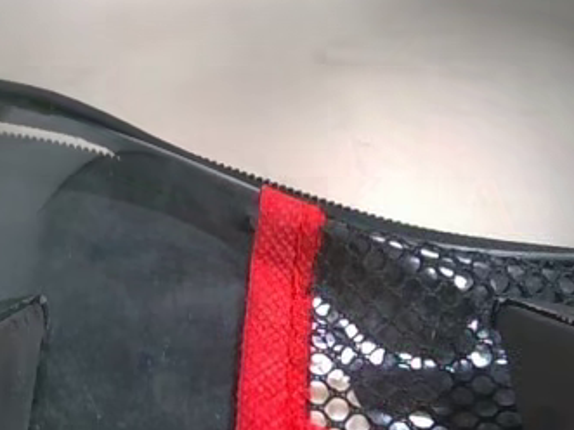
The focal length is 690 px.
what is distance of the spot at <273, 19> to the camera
8.6 inches
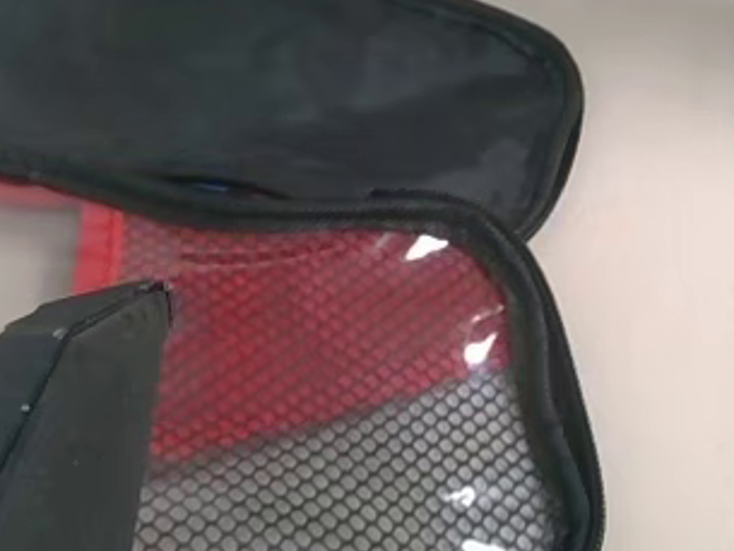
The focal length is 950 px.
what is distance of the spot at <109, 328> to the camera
3.5 inches
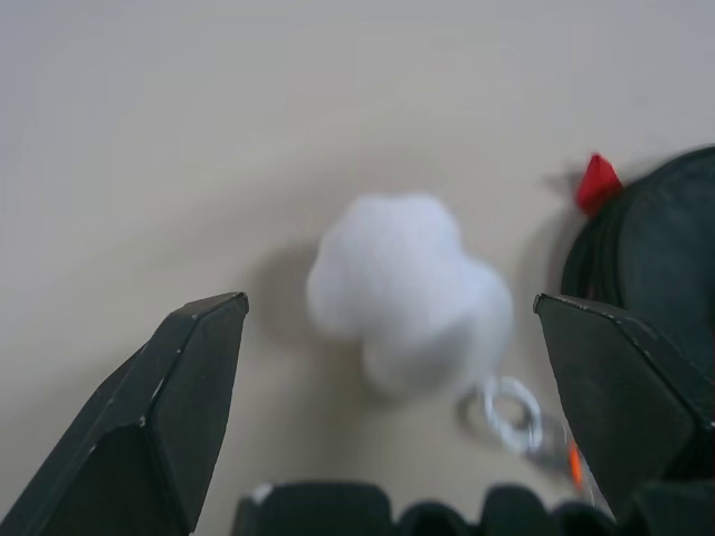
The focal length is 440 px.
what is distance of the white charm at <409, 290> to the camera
4.6 inches
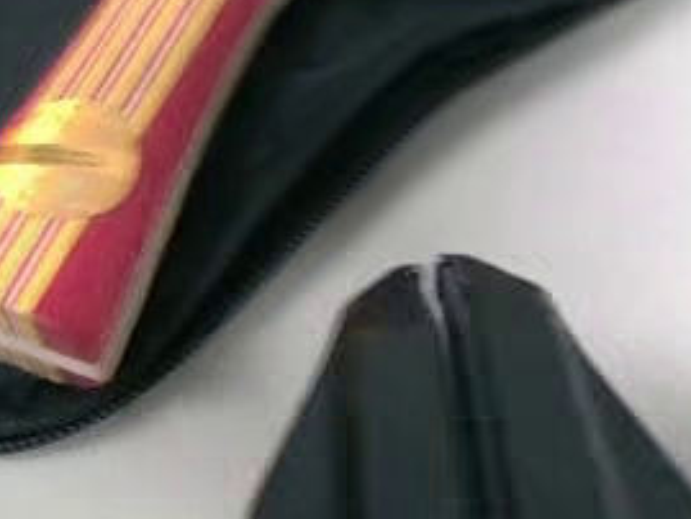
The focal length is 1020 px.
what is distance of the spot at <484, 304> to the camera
3.2 inches
